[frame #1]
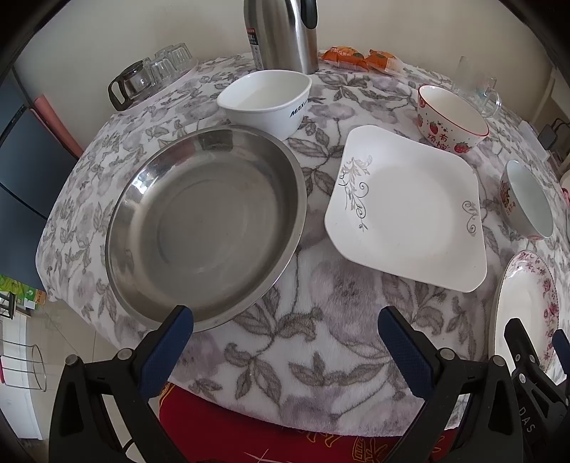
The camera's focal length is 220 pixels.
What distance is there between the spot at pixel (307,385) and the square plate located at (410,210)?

0.190 metres

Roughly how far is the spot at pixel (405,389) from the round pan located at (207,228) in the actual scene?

0.249 metres

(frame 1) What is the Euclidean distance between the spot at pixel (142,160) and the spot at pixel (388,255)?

0.375 metres

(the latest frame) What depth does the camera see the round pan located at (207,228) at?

0.220 metres

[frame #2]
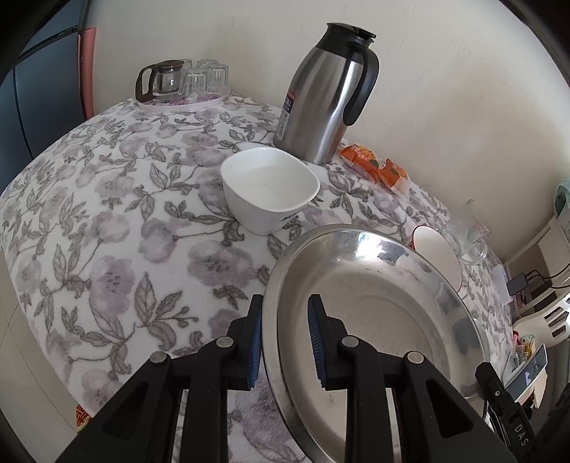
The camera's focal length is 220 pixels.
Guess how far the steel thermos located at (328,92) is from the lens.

0.280 metres

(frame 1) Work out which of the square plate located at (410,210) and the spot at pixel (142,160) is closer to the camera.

the square plate located at (410,210)

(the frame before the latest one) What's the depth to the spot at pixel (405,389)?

0.137 metres

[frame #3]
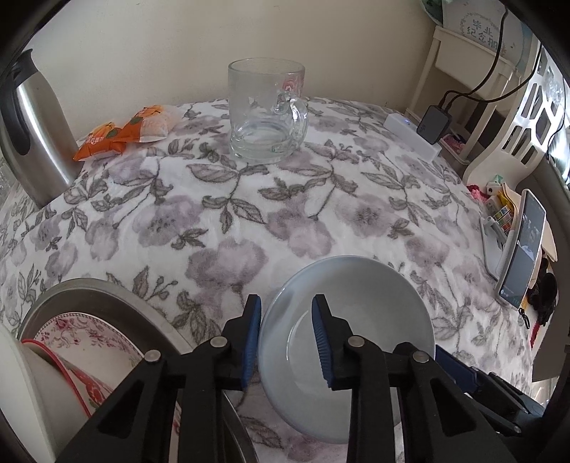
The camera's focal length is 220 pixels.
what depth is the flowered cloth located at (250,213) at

0.206 metres

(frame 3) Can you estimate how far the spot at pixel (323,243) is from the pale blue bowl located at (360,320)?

0.080 metres

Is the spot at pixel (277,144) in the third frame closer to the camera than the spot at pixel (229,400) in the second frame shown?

no

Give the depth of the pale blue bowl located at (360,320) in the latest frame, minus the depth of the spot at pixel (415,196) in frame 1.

-0.053 metres

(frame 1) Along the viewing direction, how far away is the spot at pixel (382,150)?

0.213 metres

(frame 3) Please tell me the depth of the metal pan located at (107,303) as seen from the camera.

0.103 metres

